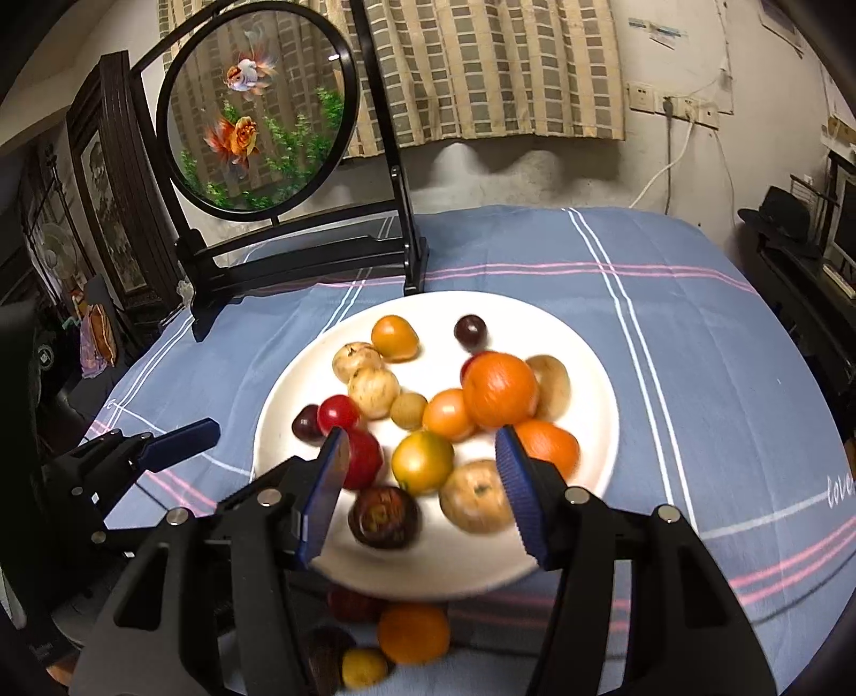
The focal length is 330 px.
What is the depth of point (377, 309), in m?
0.30
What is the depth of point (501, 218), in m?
0.46
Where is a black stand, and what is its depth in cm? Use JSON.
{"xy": [218, 286], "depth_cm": 44.0}
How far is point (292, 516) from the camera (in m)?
0.07
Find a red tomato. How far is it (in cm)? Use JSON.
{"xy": [340, 411], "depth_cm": 21.0}
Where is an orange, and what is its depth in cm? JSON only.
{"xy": [501, 387], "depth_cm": 16.9}
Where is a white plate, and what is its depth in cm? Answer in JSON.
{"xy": [447, 561], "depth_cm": 15.3}
